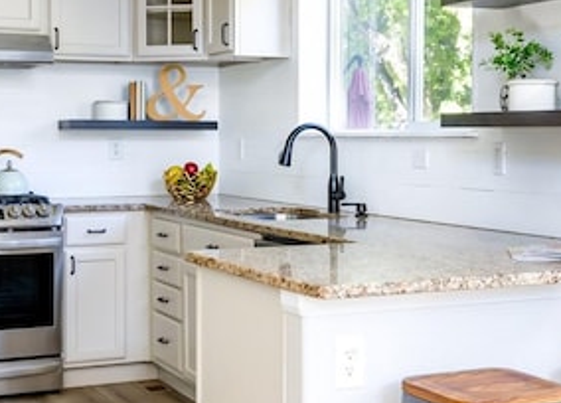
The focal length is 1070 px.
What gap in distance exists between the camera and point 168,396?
16.3 ft

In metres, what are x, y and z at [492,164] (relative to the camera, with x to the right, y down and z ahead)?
(0.73, -0.13, 3.66)

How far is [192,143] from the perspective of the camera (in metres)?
5.94

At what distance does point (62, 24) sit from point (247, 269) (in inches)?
124

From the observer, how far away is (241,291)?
272 centimetres

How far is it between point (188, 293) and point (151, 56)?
4.54 feet

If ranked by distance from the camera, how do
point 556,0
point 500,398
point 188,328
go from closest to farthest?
1. point 500,398
2. point 556,0
3. point 188,328

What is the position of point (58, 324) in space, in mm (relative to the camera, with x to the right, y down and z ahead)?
(-1025, 570, 5042)

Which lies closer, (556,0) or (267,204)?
(556,0)

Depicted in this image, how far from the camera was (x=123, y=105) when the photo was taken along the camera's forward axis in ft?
18.6

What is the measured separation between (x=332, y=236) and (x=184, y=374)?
5.05 ft

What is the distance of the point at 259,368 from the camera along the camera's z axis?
2.63 meters

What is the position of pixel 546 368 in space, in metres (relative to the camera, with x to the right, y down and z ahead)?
(0.67, 0.42, 2.67)

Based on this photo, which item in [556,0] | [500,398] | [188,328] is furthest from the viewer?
[188,328]

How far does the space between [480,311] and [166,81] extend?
3.53m

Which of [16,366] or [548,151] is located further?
[16,366]

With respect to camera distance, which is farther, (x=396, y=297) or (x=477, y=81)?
(x=477, y=81)

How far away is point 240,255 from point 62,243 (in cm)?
240

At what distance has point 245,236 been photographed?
4167 mm

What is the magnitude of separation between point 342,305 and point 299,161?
2702 millimetres

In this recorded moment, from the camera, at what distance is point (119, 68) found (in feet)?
19.0

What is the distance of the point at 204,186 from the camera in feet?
17.7

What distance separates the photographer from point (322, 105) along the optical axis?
16.5ft
